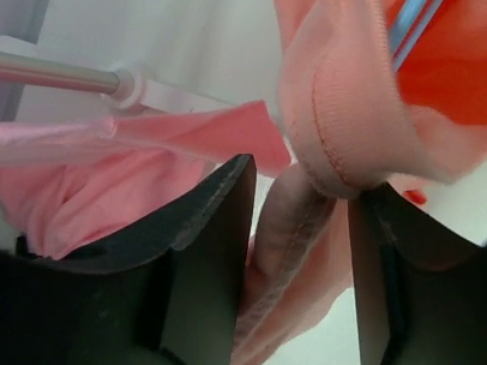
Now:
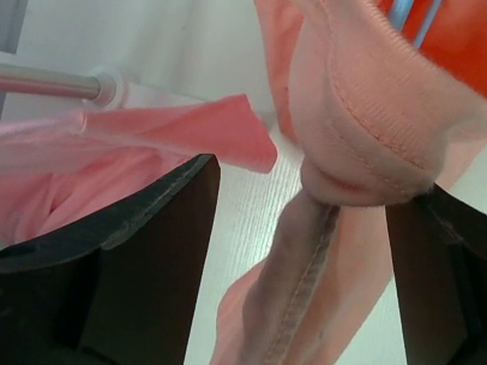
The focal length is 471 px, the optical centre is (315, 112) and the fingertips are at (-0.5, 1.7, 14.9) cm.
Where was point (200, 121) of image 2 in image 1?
[222, 127]
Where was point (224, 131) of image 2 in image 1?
[244, 137]
